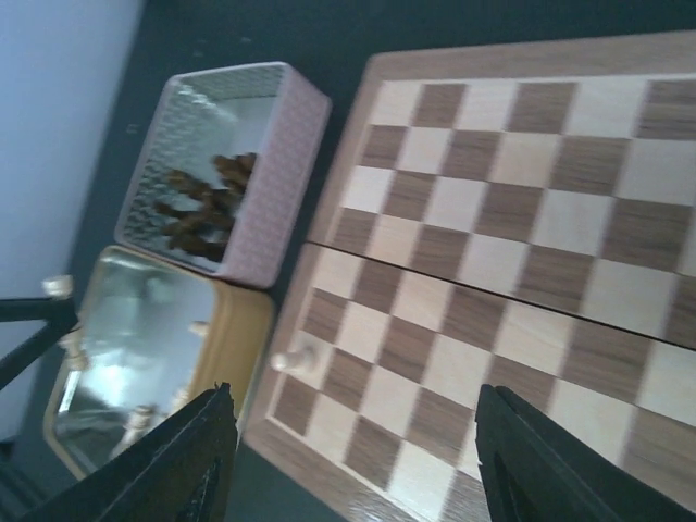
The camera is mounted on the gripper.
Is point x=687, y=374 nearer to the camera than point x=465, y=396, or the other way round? point x=687, y=374
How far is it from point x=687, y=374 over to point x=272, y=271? 26.0 centimetres
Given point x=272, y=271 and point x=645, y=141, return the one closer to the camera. point x=645, y=141
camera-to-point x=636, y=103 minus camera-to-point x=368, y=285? -6.0 centimetres
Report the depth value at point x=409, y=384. 23.1 centimetres
